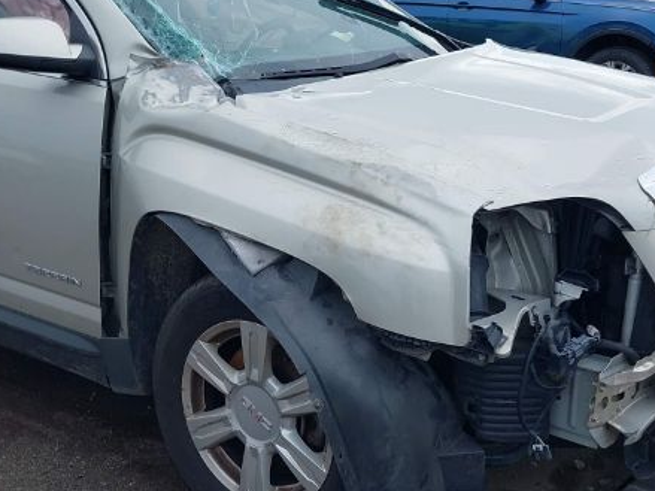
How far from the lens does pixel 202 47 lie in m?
3.49

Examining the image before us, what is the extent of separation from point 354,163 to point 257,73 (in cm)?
77

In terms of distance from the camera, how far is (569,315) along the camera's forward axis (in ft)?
9.86

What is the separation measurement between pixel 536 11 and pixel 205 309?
7.99 meters

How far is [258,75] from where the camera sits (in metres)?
3.48

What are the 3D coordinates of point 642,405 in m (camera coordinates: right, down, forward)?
(0.90, 0.46, 3.10)

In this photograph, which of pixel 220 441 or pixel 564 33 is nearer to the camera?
pixel 220 441

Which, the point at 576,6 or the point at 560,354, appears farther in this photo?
the point at 576,6

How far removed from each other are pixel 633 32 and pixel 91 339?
7.91 m

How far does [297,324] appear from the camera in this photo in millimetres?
2894

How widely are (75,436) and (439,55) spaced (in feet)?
6.77

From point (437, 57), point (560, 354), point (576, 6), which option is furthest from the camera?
point (576, 6)

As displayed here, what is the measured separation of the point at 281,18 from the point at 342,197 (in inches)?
50.9

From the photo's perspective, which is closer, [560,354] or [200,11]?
[560,354]

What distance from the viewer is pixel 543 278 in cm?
296

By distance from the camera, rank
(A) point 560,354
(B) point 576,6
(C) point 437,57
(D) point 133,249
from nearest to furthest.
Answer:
1. (A) point 560,354
2. (D) point 133,249
3. (C) point 437,57
4. (B) point 576,6

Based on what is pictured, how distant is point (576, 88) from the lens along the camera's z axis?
369 centimetres

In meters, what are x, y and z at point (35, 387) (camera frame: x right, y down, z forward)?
(-1.27, 0.62, 4.45)

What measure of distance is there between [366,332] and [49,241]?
1.25 meters

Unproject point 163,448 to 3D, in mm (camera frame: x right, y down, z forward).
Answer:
(-623, 770, 3943)

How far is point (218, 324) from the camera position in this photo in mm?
3136

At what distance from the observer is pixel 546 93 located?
142 inches

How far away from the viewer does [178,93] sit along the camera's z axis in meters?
3.26
